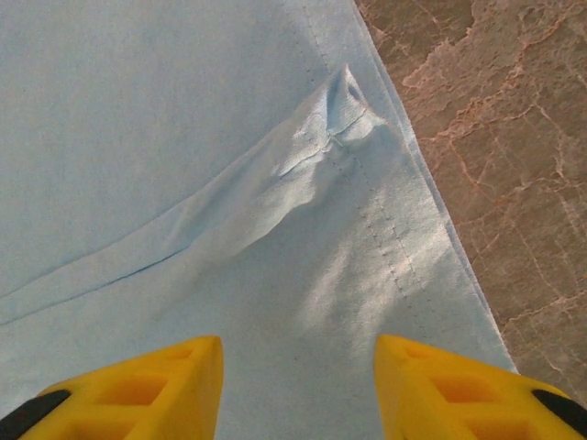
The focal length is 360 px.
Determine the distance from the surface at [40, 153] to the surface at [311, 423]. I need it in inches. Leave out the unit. 5.7
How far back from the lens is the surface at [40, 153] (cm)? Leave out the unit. 13.8
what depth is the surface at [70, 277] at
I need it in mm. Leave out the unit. 140
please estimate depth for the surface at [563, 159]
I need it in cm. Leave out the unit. 11.6
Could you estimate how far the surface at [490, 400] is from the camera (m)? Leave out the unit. 0.065
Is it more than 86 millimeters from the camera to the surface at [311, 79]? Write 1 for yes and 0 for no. 1
